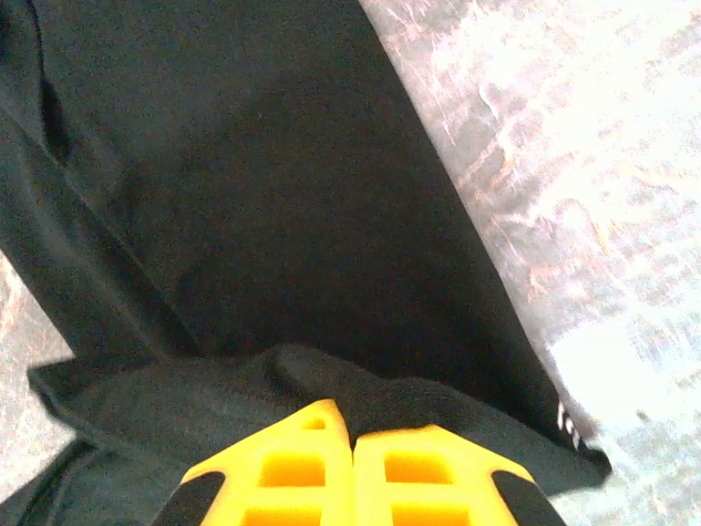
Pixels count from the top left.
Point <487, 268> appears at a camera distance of 18 centimetres.
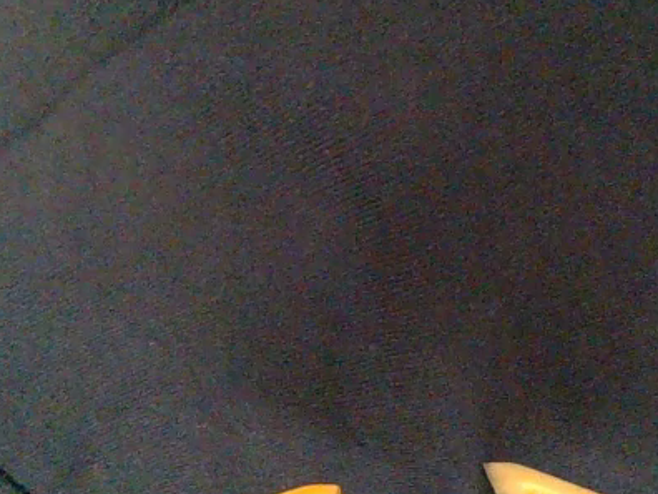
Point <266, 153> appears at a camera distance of 10 centimetres.
